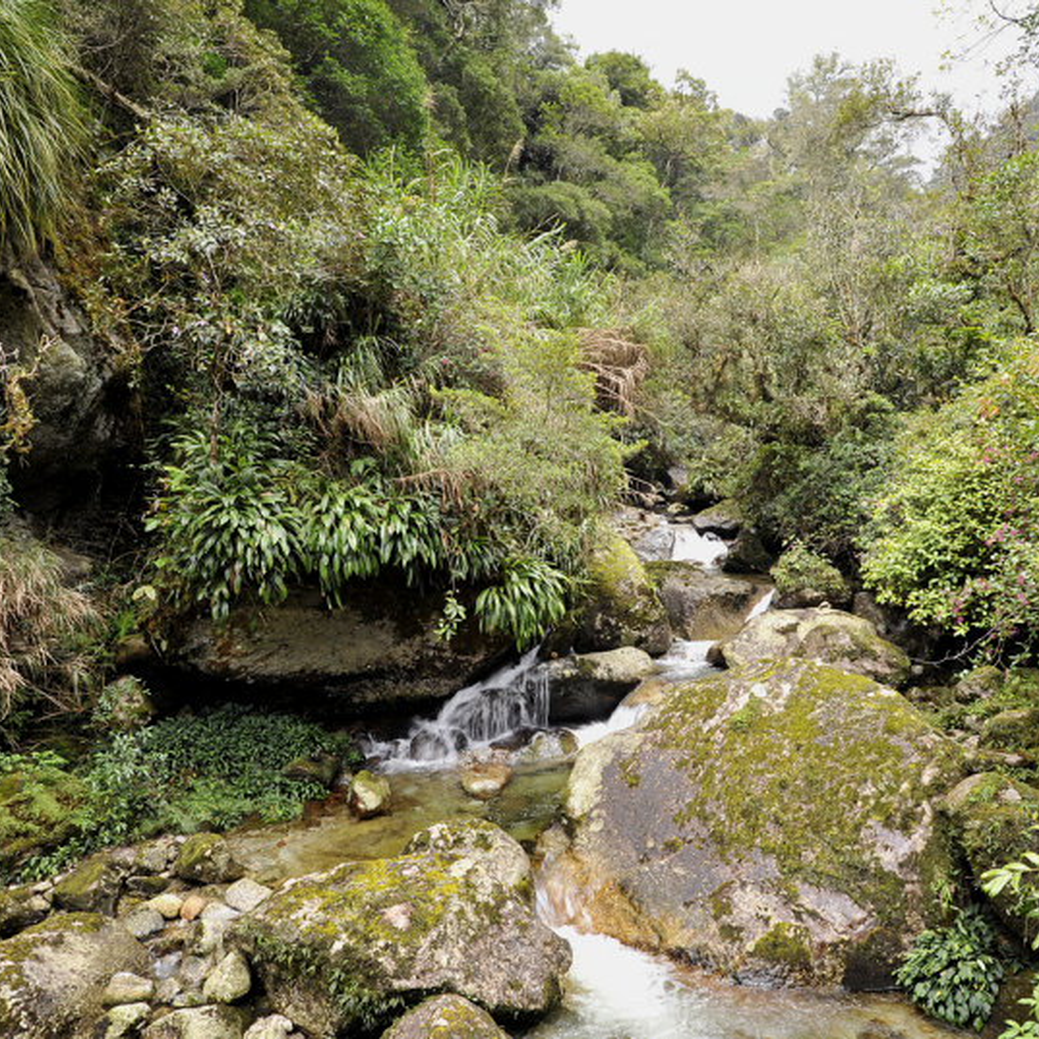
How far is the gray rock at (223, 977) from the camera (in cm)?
383.1
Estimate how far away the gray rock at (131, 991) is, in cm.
384.0
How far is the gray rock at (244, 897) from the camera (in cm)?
467.2
